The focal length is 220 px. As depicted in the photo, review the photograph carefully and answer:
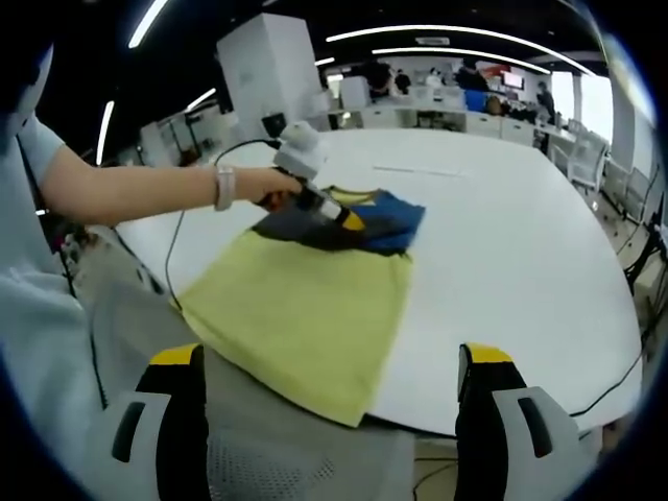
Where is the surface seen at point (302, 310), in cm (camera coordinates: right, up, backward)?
(-3.7, -8.0, -28.5)

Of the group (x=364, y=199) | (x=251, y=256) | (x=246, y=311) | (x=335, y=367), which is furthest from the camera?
(x=364, y=199)

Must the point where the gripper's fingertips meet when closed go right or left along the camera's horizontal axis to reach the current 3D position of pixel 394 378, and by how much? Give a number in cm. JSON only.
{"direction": "right", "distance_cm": 5.5}

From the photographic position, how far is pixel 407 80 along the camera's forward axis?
502.4 cm

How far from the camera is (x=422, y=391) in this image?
0.18 m

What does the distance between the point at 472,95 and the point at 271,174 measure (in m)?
2.51

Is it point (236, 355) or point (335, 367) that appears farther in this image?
point (236, 355)

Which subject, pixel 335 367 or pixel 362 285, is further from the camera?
pixel 362 285

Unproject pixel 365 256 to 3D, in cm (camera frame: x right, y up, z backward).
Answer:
(5.5, -0.9, -33.9)

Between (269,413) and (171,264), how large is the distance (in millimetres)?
444

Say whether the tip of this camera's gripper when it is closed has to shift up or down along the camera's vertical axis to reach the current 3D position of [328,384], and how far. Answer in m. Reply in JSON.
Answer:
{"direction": "down", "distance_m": 0.086}

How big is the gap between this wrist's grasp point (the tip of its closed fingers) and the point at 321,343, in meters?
0.13

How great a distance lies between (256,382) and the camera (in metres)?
0.22

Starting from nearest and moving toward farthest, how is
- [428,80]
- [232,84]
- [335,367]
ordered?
[335,367] → [232,84] → [428,80]

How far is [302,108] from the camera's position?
2.63m

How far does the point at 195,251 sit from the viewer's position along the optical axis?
467 millimetres

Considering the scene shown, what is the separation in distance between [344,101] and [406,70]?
5.42 m

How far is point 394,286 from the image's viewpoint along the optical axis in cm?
28.5

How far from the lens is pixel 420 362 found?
201 mm

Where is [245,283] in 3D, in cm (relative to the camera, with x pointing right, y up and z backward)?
(-13.9, -5.4, -34.4)

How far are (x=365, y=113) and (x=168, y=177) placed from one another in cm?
249.2

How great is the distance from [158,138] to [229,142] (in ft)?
12.68

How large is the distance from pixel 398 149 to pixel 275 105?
2.55m

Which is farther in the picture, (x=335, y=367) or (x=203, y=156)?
(x=203, y=156)

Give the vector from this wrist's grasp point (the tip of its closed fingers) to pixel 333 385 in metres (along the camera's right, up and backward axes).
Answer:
(-0.008, -0.086, -0.072)

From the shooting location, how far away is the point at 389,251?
0.33m

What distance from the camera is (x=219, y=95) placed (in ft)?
8.56
